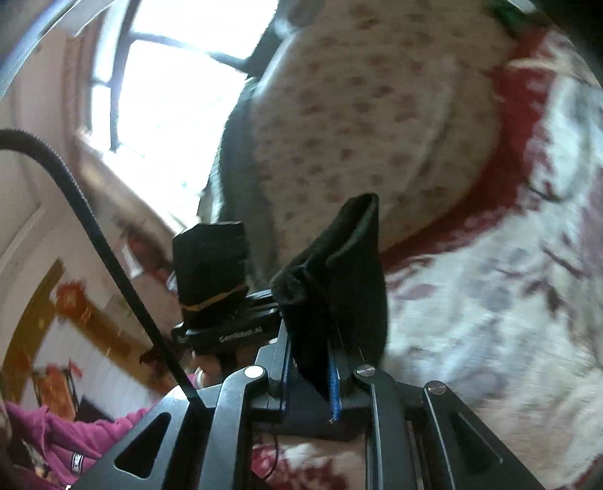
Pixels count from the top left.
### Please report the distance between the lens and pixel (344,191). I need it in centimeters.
roughly 51.2 cm

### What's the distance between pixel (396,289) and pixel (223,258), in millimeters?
roughly 264 mm

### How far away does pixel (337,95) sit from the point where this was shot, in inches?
roughly 16.0 in

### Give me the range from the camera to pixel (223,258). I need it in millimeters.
roughly 201 mm

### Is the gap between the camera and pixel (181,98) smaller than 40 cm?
no

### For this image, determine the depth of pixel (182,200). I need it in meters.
roughly 1.462 m

